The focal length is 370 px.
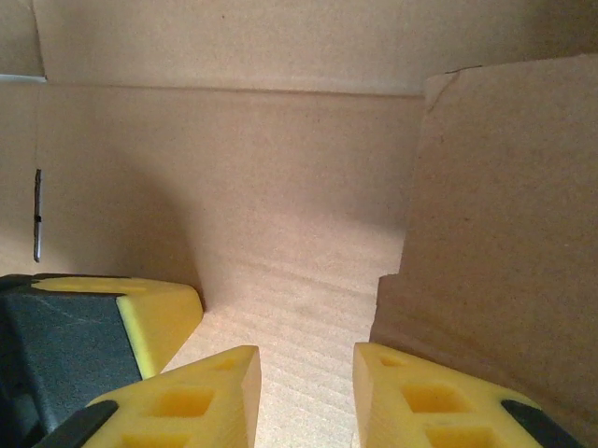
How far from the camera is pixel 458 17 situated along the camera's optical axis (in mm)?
117

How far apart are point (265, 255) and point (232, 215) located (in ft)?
0.078

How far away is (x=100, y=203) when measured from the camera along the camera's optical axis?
0.662 ft

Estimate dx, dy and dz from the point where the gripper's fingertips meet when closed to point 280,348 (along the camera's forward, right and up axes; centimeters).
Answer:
(6.3, -1.0, -1.7)

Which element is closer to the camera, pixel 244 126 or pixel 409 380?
pixel 409 380

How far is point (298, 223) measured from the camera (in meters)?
0.148

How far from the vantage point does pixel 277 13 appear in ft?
0.475

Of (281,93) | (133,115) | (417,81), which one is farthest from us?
(133,115)

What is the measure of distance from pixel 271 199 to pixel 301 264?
0.030m

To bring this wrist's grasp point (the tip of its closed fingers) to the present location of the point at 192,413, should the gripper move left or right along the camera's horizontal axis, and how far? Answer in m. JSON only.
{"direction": "left", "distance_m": 0.023}

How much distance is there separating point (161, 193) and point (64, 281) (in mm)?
57

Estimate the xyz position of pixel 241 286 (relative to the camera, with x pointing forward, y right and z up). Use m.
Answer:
(0.163, -0.025, -0.026)

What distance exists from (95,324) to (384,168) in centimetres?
11.6

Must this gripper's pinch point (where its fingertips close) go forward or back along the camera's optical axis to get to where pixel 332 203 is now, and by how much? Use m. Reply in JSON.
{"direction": "forward", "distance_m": 0.048}

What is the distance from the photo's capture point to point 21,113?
0.751ft

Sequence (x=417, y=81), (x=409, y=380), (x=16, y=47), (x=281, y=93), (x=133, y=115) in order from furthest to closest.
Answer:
(x=16, y=47) → (x=133, y=115) → (x=281, y=93) → (x=417, y=81) → (x=409, y=380)

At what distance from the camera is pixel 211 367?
0.077 metres

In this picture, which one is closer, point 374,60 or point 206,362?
point 206,362

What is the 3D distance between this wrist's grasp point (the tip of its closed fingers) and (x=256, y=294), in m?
0.070

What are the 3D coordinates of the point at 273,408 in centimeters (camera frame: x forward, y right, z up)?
(16.0, -1.1, -7.9)

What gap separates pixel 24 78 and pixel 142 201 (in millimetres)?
124

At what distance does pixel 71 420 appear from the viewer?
2.34 inches

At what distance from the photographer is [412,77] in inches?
4.89

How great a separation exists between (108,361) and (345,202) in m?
0.103

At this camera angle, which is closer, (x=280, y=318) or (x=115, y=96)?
(x=280, y=318)

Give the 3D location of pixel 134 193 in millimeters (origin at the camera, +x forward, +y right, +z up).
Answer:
(189, -85, 18)

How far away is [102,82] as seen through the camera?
194 millimetres
